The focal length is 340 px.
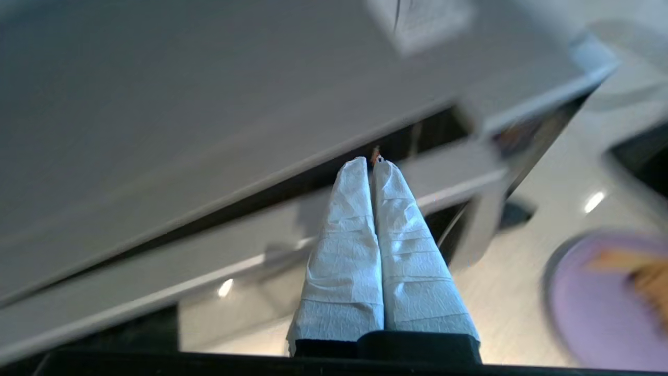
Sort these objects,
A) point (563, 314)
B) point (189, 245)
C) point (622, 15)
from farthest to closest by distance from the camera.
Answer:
point (622, 15)
point (563, 314)
point (189, 245)

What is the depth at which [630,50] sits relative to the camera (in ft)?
1.74

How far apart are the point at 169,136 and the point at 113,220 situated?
6.6cm

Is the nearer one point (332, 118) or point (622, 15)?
point (332, 118)

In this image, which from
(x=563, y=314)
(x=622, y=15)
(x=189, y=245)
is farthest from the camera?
(x=622, y=15)

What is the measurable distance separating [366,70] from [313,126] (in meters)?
0.06

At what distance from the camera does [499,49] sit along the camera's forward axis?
0.22m

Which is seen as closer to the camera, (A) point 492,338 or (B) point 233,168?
(B) point 233,168

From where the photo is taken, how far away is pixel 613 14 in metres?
0.56

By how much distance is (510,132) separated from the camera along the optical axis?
0.22 meters

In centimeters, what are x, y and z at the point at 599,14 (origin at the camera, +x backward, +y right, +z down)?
(-56.4, 45.2, -29.5)

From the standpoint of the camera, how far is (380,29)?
0.24 metres

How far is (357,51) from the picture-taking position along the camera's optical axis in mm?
236

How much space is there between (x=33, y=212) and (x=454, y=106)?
0.29 m

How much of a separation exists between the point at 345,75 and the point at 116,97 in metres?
0.18

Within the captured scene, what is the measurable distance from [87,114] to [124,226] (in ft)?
0.37

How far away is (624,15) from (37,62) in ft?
2.68

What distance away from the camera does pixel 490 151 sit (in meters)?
0.20

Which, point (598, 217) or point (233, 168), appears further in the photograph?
point (598, 217)

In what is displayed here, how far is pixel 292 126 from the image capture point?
0.22 m

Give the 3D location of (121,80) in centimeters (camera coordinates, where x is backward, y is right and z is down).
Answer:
(-26.8, -17.1, -8.7)

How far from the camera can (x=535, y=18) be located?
22.2 cm

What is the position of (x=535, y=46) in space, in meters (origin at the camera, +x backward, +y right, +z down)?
(-0.214, 0.129, -0.091)
